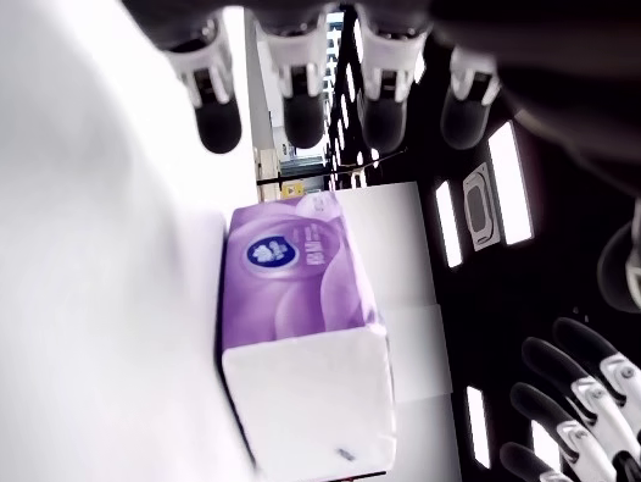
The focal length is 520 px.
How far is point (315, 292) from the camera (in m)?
0.213
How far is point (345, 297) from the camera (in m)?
0.210
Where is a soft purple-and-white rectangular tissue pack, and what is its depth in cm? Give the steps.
Position in the image: (306, 355)
Edge pixels: (219, 356), (384, 327)
Size in the image = sqrt((384 - 219)**2 + (356 - 327)**2) = 168 px
Physical size ~ 6.6 cm
Depth = focal length * physical size / size in the image = 520 * 6.6 / 168 = 20.4 cm
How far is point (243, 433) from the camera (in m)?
0.235
